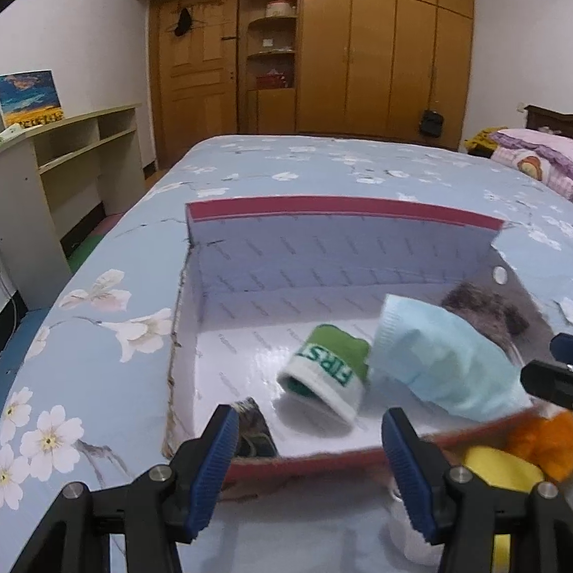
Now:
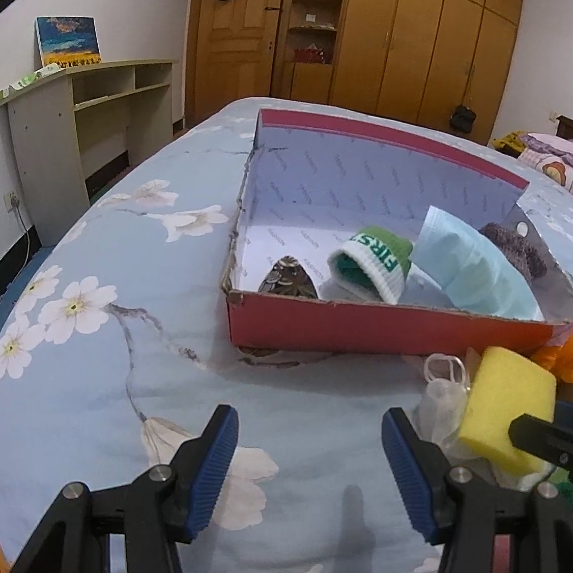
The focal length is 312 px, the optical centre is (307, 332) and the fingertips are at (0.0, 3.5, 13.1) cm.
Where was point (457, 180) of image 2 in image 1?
[421, 235]
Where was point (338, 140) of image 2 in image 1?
[279, 221]
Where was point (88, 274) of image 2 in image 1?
[56, 403]
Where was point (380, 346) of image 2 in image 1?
[341, 467]
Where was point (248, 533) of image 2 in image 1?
out of view
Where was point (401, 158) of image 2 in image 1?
[355, 225]
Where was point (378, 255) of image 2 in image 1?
[330, 370]
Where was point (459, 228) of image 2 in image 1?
[422, 316]
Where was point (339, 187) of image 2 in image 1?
[290, 267]
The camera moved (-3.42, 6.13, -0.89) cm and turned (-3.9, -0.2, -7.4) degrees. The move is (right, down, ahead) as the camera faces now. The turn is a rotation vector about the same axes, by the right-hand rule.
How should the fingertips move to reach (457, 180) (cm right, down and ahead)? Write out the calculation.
In image 1: (421, 235)
Lens distortion: too large to triangulate
Estimated depth ~ 25.1 cm
Right of the camera ~ 14.5 cm
Down from the camera ~ -14.7 cm
From the fingertips = (right, down, depth) - fingertips = (14.5, -14.7, 25.1) - (0.0, 3.5, 13.1) = (14.5, -18.2, 12.0) cm
If I closed now, would that point be between the fingertips? no
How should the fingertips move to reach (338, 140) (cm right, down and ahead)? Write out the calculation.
In image 1: (279, 221)
Lens distortion: too large to triangulate
Estimated depth ~ 22.5 cm
Right of the camera ~ 2.6 cm
Down from the camera ~ -16.1 cm
From the fingertips = (right, down, depth) - fingertips = (2.6, -16.1, 22.5) - (0.0, 3.5, 13.1) = (2.6, -19.6, 9.4) cm
If I closed now, would that point be between the fingertips? no
